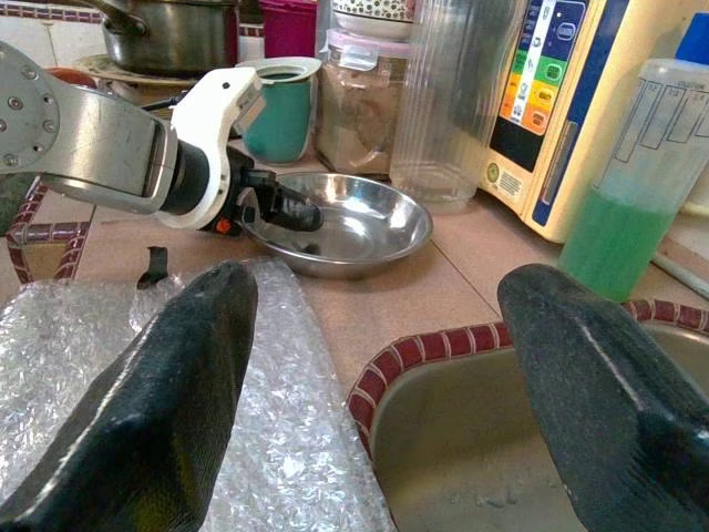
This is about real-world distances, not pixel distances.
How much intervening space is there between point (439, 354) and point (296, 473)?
0.138 meters

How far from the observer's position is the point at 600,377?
6.5 centimetres

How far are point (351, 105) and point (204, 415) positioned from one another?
1.400 ft

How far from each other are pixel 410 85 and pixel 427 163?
0.075m

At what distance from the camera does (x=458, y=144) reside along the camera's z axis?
42.5cm

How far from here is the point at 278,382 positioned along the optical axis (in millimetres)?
232

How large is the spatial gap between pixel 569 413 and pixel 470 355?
0.238m

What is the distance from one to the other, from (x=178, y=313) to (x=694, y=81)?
1.041 feet

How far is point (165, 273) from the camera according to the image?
321 mm

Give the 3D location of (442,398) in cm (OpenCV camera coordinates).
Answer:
(6.2, 9.7, 31.2)

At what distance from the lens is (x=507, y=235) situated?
0.428 meters

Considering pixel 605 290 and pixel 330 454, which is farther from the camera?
pixel 605 290

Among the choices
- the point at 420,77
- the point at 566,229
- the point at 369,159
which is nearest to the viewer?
the point at 566,229

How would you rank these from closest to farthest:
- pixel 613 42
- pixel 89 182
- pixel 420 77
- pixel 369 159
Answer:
pixel 89 182 < pixel 613 42 < pixel 420 77 < pixel 369 159

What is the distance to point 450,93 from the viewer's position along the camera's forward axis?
1.330 ft

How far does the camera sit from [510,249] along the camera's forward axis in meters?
0.407

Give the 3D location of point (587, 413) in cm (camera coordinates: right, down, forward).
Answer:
(3.6, 2.4, 6.8)

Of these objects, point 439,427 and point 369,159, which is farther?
point 369,159

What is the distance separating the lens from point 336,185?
440 millimetres

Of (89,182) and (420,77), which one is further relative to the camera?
(420,77)

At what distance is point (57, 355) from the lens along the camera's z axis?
0.234 metres

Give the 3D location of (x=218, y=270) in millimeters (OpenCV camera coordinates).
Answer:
(-27, 2, 90)

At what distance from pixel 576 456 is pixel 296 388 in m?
0.173
